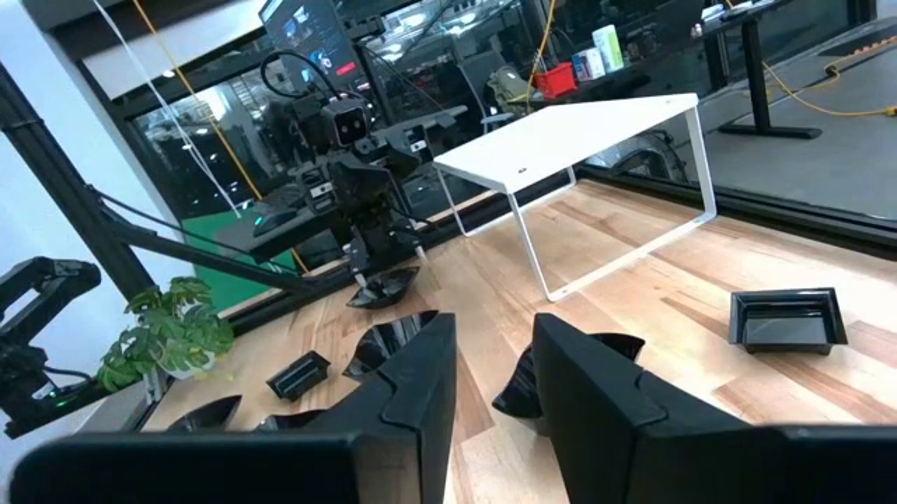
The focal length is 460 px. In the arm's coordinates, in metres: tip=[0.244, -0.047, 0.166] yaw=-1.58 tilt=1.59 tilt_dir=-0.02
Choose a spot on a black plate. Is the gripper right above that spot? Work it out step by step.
Black plate: pixel (786, 321)
Going straight down, the gripper lands: below the picture
Offset right in the picture ~ 0.164 m
Offset up in the picture ~ 0.181 m
Picture right, in the arm's axes = (cos(yaw), sin(yaw)) = (cos(-1.58), sin(-1.58)) = (-0.009, -1.000)
Picture up, in the arm's axes = (-sin(yaw), cos(yaw)) = (1.000, -0.009)
Move = offset right * picture right + offset up * picture up = 0.164 * (-0.009, -1.000) + 0.181 * (1.000, -0.009) = (0.180, -0.166) m
Goal = tip + move = (0.244, -0.047) + (0.180, -0.166) = (0.424, -0.213) m
Distance to move = sqrt(0.180**2 + (-0.166)**2) = 0.245 m
Lined up (within 0.02 m)? 0.245 >= 0.02, so no
